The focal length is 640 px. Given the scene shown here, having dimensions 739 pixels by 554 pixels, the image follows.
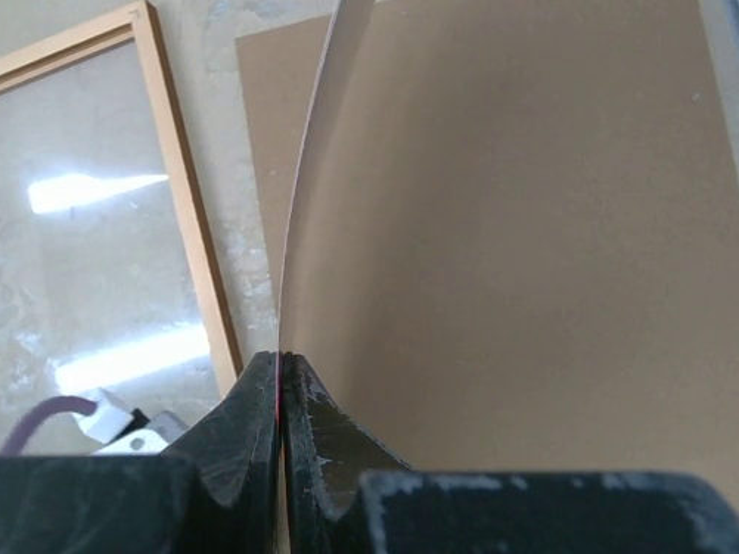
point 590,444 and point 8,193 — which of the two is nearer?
point 590,444

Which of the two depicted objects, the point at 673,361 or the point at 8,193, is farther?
the point at 8,193

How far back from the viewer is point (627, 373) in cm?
42.7

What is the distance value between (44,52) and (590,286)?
445mm

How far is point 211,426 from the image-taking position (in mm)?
95

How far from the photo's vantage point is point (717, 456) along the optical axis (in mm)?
420

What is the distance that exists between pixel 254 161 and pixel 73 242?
160 mm

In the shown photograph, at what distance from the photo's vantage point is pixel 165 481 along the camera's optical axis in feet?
0.107

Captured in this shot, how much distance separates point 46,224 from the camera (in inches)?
18.96

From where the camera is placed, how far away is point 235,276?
1.515 feet

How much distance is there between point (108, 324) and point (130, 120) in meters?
0.160

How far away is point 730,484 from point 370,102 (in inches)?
13.04

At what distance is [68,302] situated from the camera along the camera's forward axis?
1.566 ft

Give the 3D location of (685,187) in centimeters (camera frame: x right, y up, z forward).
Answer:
(19.7, 5.7, 42.6)

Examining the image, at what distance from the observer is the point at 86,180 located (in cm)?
47.8

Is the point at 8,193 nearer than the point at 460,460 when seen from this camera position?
No

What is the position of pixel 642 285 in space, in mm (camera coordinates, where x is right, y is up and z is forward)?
(170, -5, 428)

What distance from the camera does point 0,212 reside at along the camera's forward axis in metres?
0.487

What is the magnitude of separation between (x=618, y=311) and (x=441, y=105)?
0.177 meters

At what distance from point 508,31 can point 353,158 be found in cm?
13.4

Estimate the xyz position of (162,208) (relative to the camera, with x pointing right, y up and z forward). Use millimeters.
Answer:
(-157, 52, 470)
